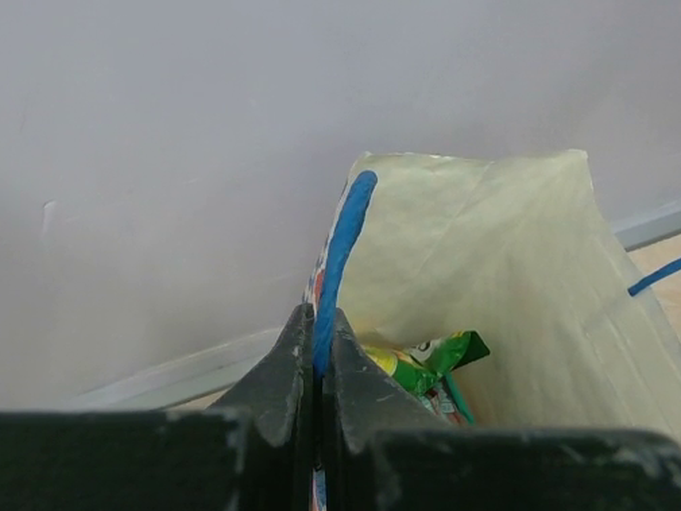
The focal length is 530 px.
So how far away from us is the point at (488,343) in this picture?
39.6 centimetres
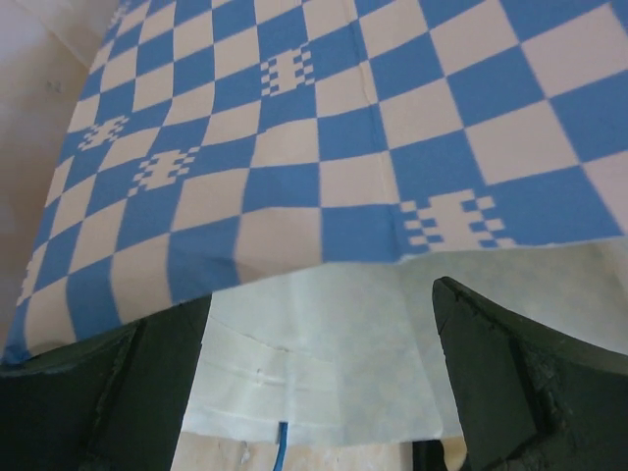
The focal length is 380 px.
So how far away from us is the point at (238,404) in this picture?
21.1 centimetres
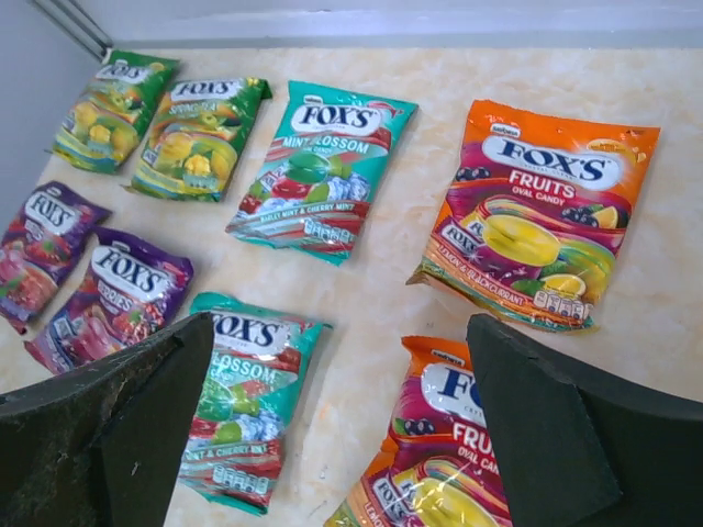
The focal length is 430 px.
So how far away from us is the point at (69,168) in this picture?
54.3 centimetres
